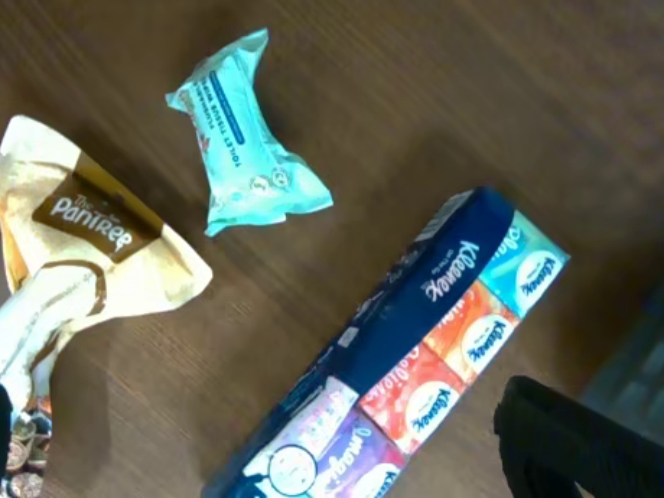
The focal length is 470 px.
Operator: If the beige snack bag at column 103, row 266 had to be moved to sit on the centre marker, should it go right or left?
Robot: right
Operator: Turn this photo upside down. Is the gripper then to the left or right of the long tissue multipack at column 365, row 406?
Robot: right
